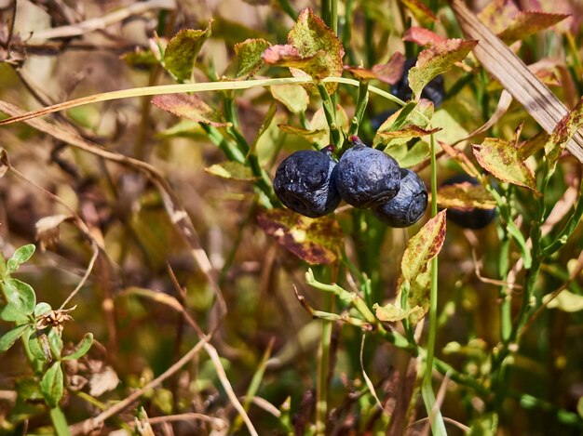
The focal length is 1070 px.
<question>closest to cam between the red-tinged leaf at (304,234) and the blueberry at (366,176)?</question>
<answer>the blueberry</answer>
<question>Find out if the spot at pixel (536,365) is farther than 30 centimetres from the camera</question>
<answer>no</answer>
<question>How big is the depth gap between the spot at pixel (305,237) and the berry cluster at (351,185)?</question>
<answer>~2.3 centimetres</answer>
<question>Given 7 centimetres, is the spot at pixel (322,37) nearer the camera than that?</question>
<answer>no</answer>
